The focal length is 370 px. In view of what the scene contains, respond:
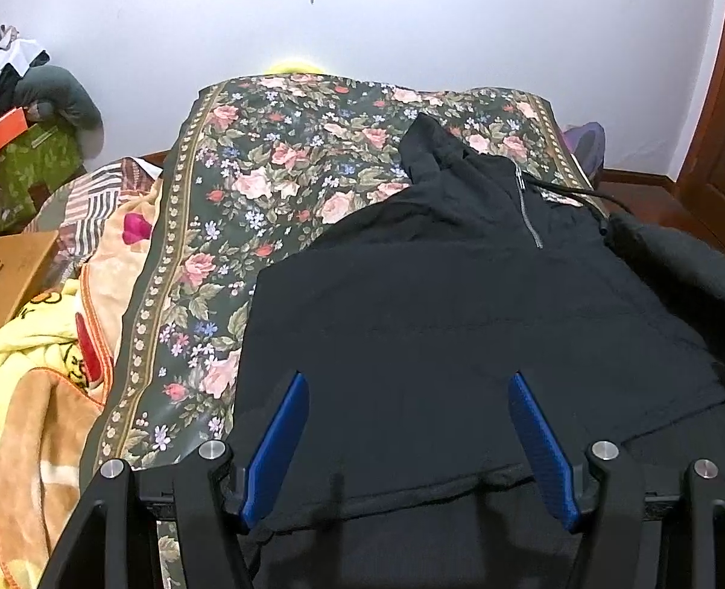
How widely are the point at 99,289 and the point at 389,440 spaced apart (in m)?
0.404

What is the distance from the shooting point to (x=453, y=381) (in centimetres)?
23.0

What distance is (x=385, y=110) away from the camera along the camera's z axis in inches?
24.29

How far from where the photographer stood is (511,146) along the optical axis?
0.591 meters

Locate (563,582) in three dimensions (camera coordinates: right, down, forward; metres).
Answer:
(0.093, 0.147, 0.122)

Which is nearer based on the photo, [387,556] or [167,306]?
[387,556]

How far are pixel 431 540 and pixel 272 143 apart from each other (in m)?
0.524

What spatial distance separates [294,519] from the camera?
0.179 meters

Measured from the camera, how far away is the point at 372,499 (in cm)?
18.1

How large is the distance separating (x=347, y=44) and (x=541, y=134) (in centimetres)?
87.9

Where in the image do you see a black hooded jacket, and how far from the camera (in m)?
(469, 328), 0.256 m

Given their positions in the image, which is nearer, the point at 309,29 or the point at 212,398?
the point at 212,398

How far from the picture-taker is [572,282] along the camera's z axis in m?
0.275

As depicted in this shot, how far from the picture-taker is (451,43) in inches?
44.64

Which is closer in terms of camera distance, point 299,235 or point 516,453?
point 516,453

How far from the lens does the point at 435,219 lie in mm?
311

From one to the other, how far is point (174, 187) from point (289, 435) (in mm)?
478

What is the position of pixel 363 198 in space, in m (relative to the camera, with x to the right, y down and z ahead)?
(0.000, -0.098, 0.371)
